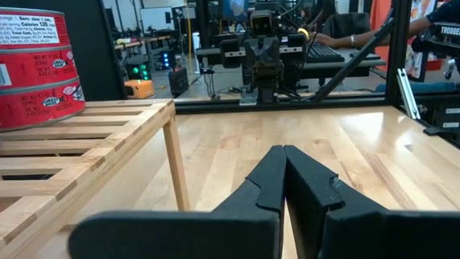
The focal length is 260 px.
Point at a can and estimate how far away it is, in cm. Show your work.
Position in the image: (33, 28)
Edge pixels: (35, 10), (35, 47)
Span in pixels = 47 - 10 = 37 px
Real span ≈ 3.0 cm
Depth = focal length * real span / span in pixels = 260 * 3.0 / 37 = 21.1 cm
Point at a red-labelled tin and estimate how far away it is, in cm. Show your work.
Position in the image: (36, 66)
Edge pixels: (36, 48), (38, 85)
Span in pixels = sqrt((38 - 36)^2 + (85 - 48)^2) = 37 px
Real span ≈ 3.0 cm
Depth = focal length * real span / span in pixels = 260 * 3.0 / 37 = 21.1 cm
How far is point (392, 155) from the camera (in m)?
0.484
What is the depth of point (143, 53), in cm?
523.1
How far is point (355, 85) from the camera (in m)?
1.011
